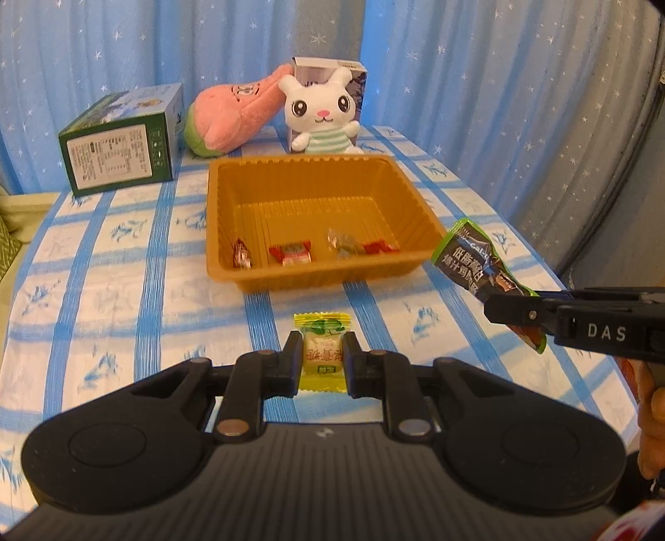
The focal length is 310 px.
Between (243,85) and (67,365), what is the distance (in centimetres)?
55.6

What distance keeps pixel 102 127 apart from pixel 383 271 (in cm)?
47.8

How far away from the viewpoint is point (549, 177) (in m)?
0.948

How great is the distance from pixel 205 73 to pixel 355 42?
0.387 meters

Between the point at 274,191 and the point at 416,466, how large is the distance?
42.6 cm

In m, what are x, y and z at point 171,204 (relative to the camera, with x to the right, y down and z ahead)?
(-0.235, -0.091, 0.429)

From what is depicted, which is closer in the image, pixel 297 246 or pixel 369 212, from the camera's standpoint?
pixel 297 246

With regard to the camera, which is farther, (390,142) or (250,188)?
(390,142)

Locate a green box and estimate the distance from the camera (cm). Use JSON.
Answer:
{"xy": [121, 142], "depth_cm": 39.4}

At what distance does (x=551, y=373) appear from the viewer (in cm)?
29.1

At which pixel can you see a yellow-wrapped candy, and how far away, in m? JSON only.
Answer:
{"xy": [322, 354], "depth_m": 0.145}

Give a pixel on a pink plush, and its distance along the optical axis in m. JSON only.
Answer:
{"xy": [233, 112], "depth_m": 0.491}

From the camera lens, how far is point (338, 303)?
34.2 cm

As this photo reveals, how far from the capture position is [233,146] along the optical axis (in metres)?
0.538

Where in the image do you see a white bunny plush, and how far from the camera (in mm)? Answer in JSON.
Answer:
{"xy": [322, 112], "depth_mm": 468}

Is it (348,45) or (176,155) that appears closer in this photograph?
(176,155)

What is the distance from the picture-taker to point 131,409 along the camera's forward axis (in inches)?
2.29

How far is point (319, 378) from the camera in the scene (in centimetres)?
14.3

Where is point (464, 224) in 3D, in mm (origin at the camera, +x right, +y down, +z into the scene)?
(103, -29, 211)

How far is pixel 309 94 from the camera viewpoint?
0.463 m

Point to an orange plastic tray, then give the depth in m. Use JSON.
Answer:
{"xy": [220, 217], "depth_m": 0.333}

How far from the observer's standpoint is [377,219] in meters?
0.453
